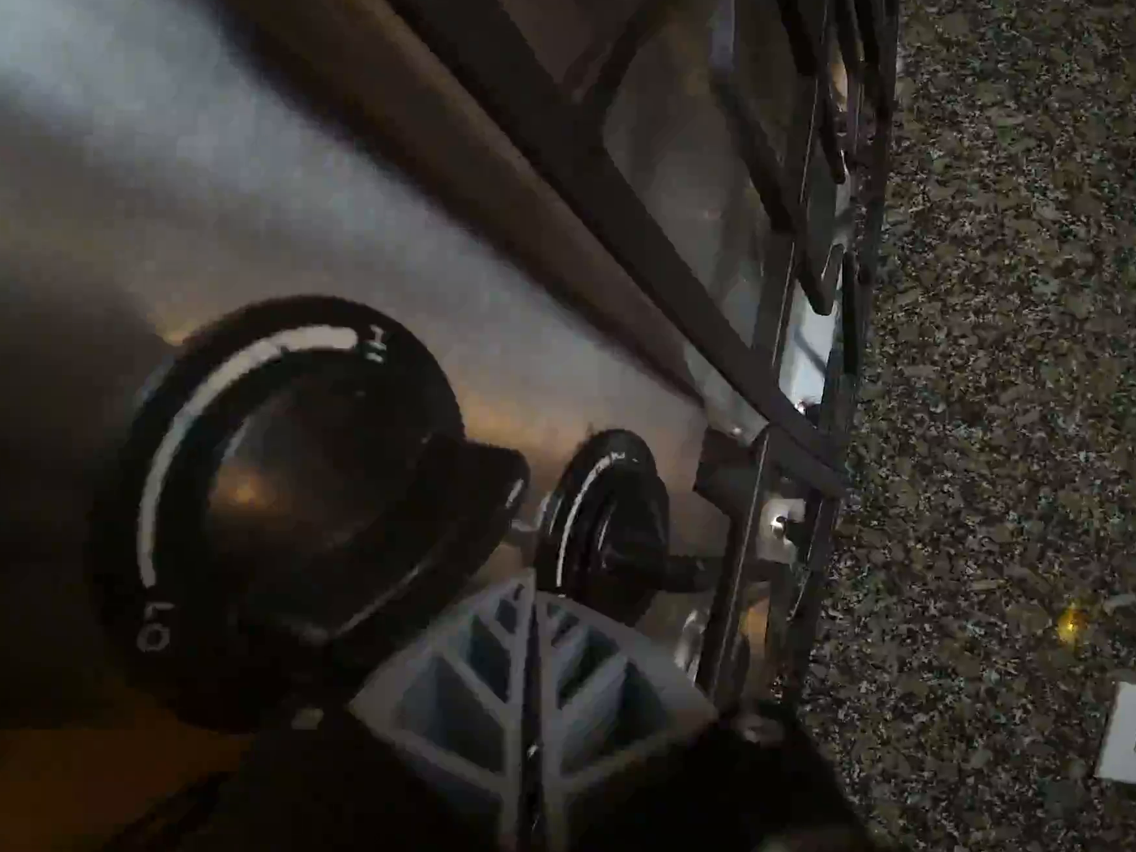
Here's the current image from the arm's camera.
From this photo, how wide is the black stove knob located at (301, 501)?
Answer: 4.4 cm
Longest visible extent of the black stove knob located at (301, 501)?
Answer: 6.5 cm
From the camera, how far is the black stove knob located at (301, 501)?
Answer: 9.0 cm
